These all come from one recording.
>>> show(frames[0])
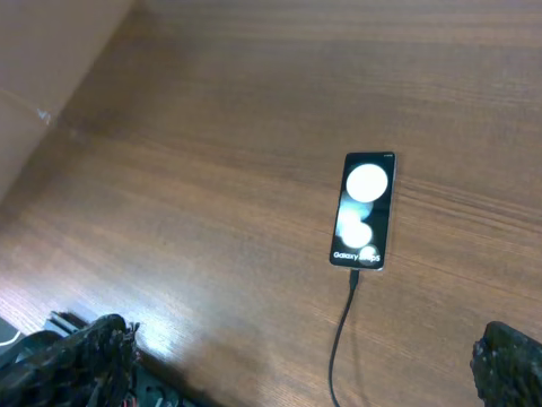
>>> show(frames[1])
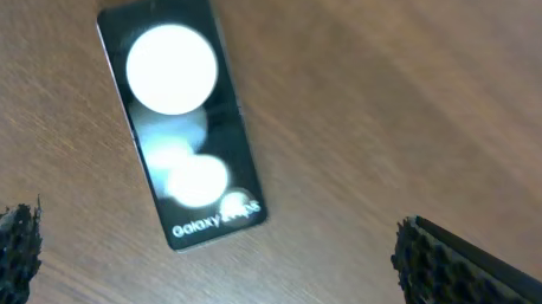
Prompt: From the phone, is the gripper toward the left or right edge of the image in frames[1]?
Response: right

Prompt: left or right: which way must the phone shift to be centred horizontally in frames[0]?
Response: left

